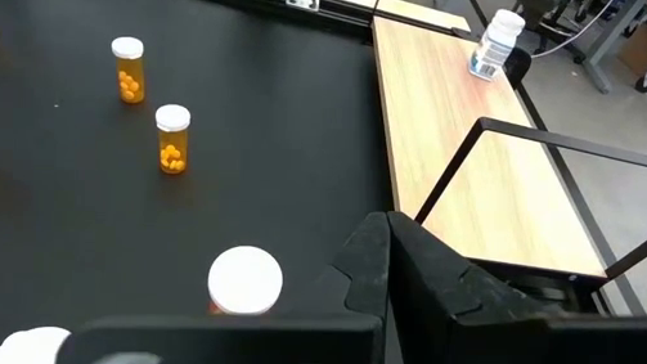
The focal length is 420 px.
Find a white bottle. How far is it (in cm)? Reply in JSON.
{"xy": [498, 43], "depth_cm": 54.0}
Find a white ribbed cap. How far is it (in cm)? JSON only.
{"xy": [246, 272], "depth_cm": 25.9}
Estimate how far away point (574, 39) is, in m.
3.005
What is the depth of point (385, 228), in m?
0.092
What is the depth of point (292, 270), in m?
0.342
